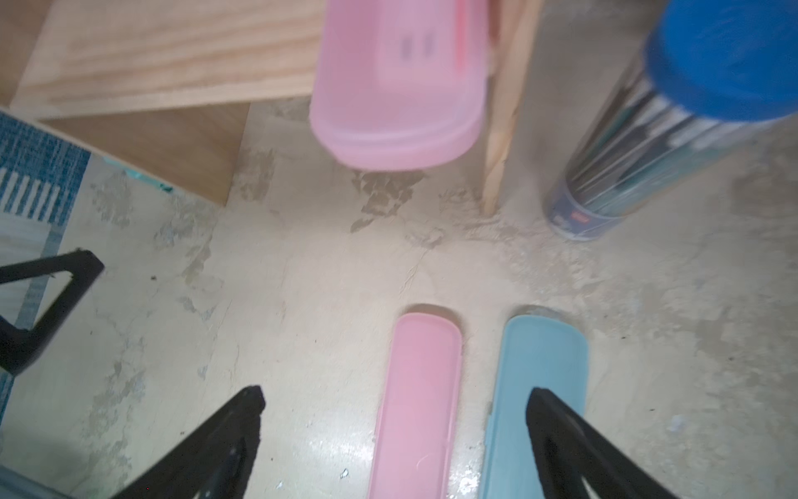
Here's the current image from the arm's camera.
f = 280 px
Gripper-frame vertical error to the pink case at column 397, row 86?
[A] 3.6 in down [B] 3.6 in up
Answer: [B] 3.6 in up
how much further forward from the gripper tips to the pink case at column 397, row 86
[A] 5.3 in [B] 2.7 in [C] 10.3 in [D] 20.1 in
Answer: [B] 2.7 in
